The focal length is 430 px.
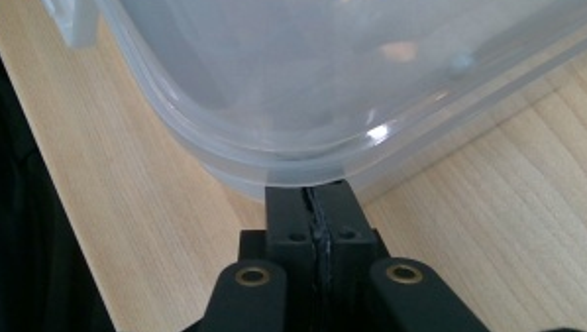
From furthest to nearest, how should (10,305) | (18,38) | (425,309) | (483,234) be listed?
(18,38), (10,305), (483,234), (425,309)

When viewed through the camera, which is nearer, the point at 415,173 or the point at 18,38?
the point at 415,173

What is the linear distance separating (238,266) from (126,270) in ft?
0.540

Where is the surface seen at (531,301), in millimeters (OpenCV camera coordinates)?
(105, 60, 193)

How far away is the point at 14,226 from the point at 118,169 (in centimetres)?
7.5

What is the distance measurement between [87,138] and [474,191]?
0.206 meters

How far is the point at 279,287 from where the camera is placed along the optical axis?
68 mm

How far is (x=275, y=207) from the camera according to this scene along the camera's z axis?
9.3cm

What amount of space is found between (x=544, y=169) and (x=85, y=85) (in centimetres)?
24.8

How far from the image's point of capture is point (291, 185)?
111 millimetres

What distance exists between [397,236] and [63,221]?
0.197m

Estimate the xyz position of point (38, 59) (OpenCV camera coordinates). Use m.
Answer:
(-0.157, -0.065, 0.253)

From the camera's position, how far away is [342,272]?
0.259ft

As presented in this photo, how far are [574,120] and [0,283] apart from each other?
12.06 inches

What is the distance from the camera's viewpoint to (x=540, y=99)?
0.707 feet

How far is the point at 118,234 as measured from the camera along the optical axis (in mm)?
219

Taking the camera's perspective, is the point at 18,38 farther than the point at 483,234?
Yes

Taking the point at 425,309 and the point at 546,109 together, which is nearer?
the point at 425,309

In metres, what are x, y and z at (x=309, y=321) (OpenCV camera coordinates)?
(0.003, 0.030, 0.081)

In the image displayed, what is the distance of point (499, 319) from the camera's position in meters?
0.192

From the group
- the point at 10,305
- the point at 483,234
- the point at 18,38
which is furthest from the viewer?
the point at 18,38

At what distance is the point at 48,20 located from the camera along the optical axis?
25.9 centimetres

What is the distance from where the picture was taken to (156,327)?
205 mm
